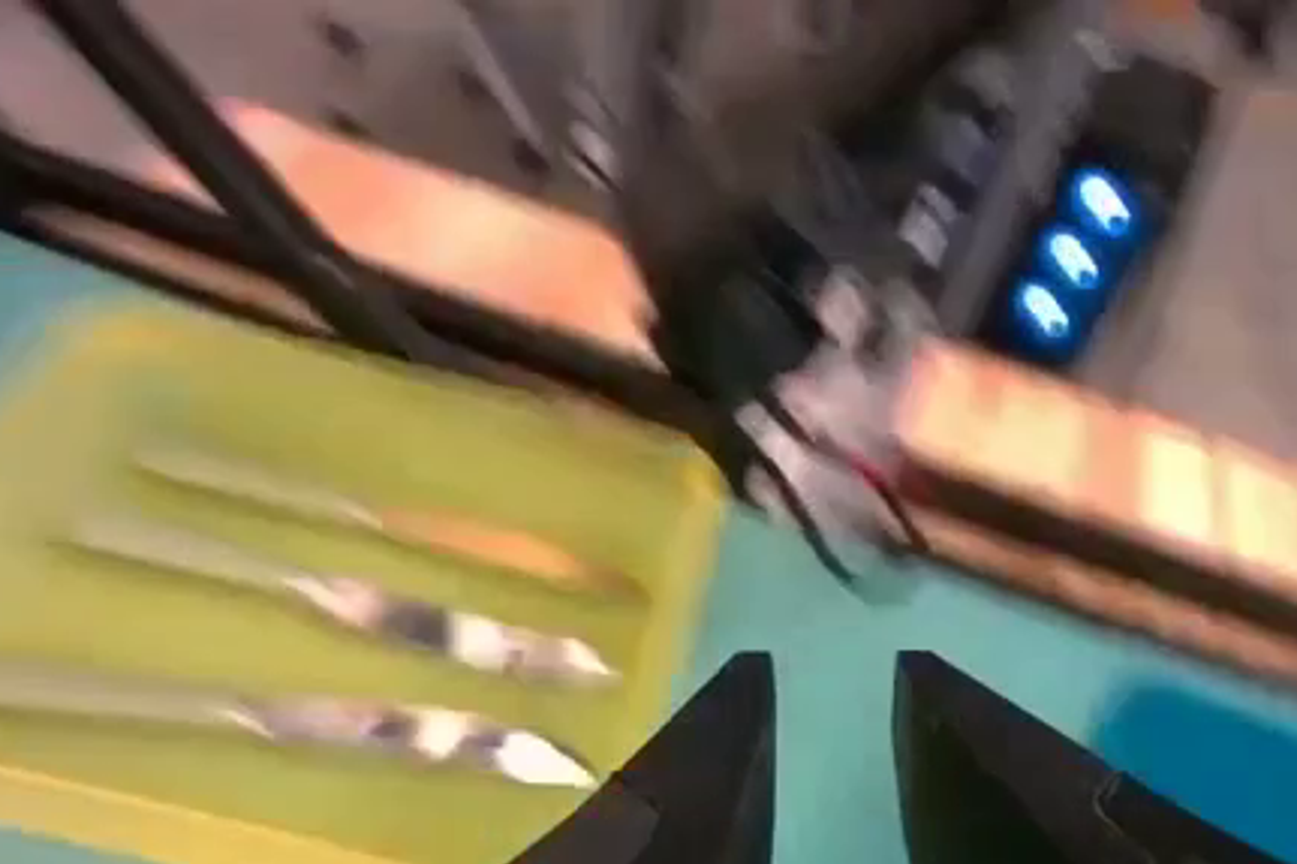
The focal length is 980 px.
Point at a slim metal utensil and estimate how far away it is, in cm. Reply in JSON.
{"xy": [197, 468], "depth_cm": 39.3}
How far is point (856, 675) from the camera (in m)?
0.403
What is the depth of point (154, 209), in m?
0.490
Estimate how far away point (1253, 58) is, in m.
3.406
